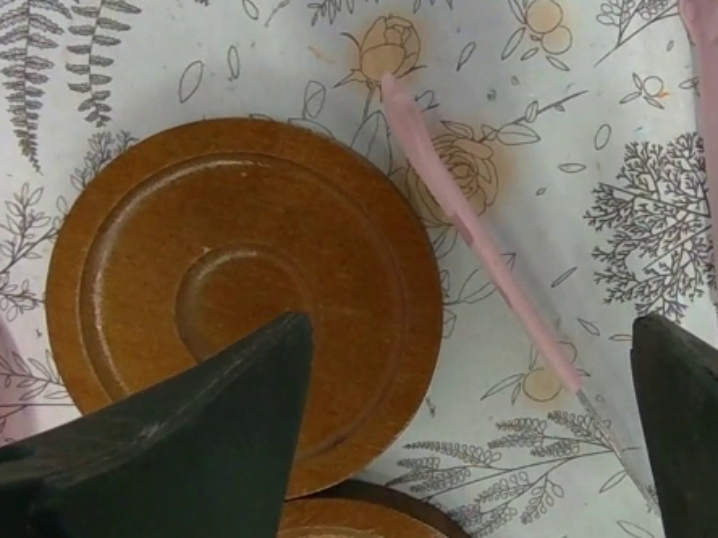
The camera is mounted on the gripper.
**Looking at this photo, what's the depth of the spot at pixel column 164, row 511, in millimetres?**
88 millimetres

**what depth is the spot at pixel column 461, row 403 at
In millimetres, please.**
209 millimetres

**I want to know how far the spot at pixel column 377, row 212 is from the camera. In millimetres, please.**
192 millimetres

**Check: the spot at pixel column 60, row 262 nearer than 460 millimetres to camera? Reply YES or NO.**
YES

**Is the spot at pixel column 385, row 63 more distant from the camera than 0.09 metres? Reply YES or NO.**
YES

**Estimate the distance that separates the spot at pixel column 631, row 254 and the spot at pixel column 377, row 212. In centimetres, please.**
7.5 centimetres

